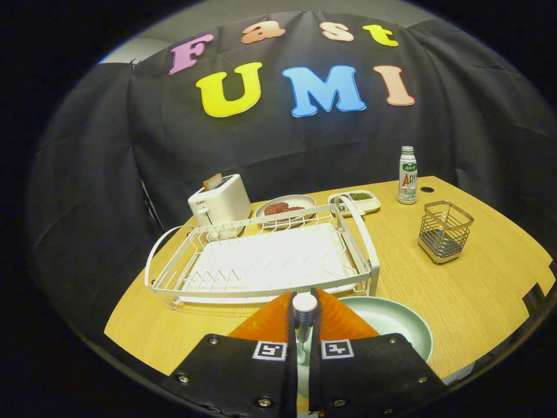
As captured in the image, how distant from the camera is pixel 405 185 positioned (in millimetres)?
472

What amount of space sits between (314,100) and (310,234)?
67.3 centimetres

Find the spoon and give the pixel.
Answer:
(304, 310)

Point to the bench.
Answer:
(470, 290)

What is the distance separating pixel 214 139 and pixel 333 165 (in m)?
0.558

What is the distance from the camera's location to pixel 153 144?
29.64 inches

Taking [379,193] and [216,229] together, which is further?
[379,193]

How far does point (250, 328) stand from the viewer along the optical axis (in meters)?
0.084

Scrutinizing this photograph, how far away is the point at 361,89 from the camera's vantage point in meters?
0.659

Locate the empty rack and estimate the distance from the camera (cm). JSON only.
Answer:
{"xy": [261, 261], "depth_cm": 40.2}

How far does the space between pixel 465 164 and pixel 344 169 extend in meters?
0.681

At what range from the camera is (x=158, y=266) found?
1.527 feet

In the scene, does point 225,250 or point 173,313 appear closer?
point 173,313

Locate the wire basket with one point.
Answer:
[445, 231]

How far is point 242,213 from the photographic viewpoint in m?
0.606

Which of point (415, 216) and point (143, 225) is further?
point (143, 225)

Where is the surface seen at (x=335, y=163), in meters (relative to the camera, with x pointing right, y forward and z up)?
(0.255, 0.818, 0.242)

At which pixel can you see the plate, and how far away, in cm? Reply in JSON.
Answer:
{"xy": [394, 328], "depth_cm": 16.3}

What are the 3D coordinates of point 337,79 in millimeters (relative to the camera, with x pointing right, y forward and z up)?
(237, 648, 696)

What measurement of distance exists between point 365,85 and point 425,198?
26.33 inches

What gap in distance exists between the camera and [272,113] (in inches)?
28.79

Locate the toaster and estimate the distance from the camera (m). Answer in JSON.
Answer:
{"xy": [219, 200], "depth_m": 0.498}

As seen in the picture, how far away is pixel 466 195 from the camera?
0.439 m
